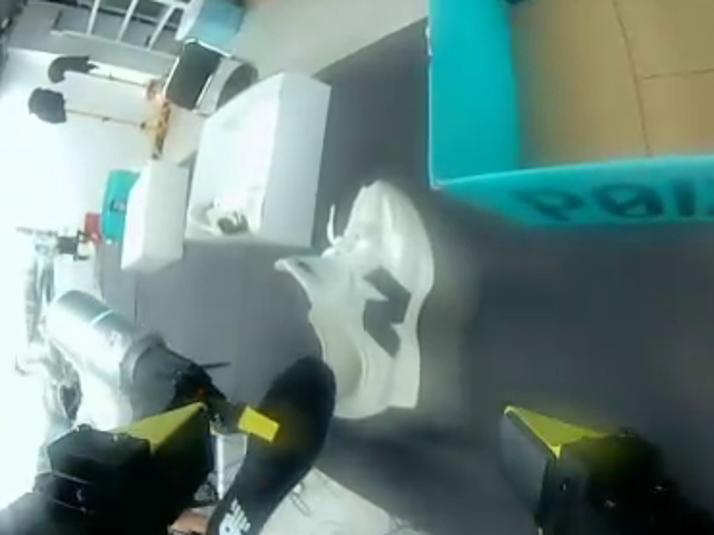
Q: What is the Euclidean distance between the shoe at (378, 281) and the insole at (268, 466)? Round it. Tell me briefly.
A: Between the shoe at (378, 281) and the insole at (268, 466), the distance is 24cm.
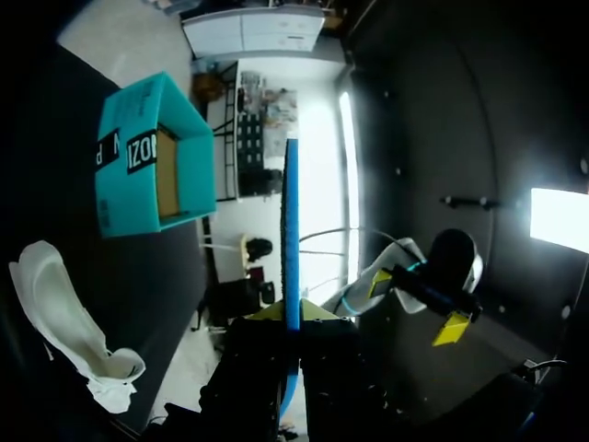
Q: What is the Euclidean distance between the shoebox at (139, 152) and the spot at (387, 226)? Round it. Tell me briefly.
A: Between the shoebox at (139, 152) and the spot at (387, 226), the distance is 348cm.
